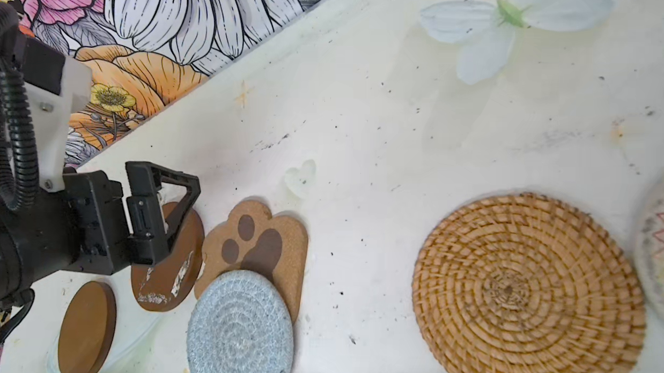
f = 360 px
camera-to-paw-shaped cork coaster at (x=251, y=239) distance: 32.2 cm
